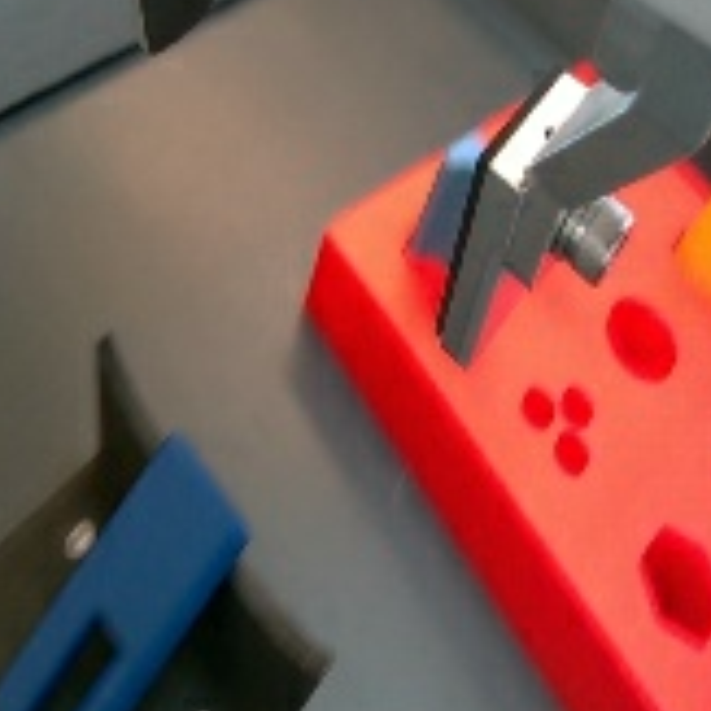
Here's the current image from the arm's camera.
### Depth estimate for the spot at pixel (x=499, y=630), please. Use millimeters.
Roughly 328 mm.

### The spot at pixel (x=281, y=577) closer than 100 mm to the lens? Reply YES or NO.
NO.

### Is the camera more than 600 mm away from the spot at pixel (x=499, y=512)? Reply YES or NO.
NO.

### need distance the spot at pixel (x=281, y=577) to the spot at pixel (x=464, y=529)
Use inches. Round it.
Roughly 3 in.

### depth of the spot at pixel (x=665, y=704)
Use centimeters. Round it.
Roughly 28 cm.

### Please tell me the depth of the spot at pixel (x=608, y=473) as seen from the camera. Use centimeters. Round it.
Roughly 32 cm.

